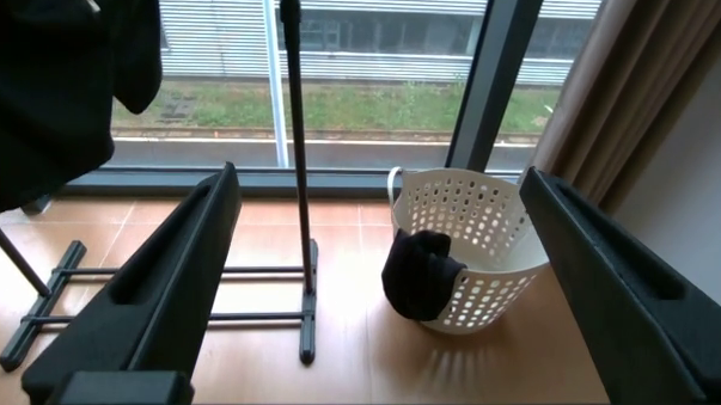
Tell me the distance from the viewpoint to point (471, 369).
Somewhere near 105.3cm.

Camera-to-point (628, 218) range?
Roughly 125.7cm.

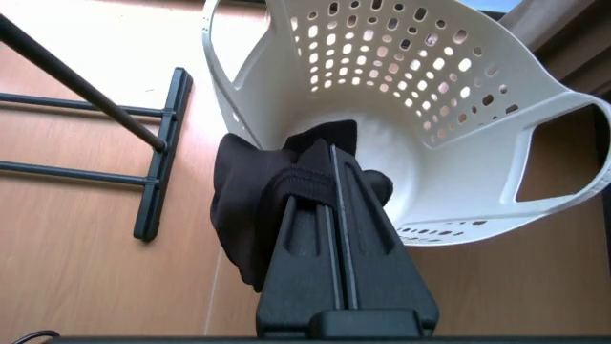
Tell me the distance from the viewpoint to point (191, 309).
Somewhere near 63.6cm.

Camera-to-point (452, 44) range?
Roughly 49.8cm.

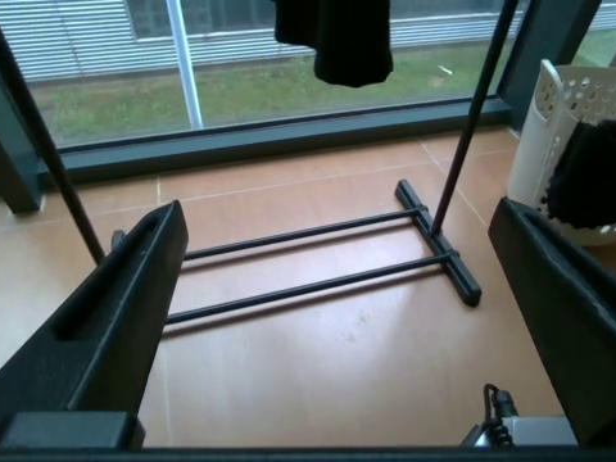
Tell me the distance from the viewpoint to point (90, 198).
Somewhere near 112.3cm.

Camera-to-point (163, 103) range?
Roughly 117.3cm.

